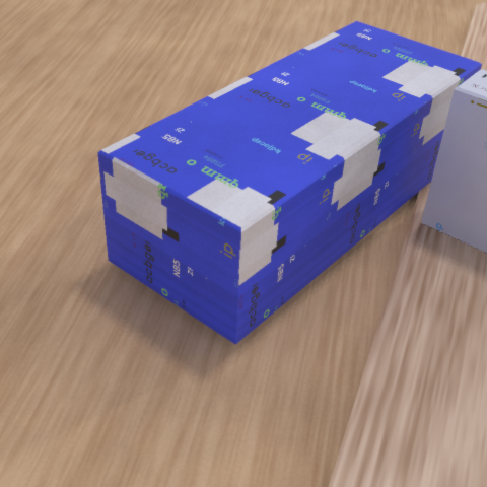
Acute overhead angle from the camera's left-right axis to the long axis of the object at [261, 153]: 50 degrees
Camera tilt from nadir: 51 degrees
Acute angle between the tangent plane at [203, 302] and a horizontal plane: 90 degrees
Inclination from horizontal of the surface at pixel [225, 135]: 0 degrees
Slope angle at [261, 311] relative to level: 90 degrees
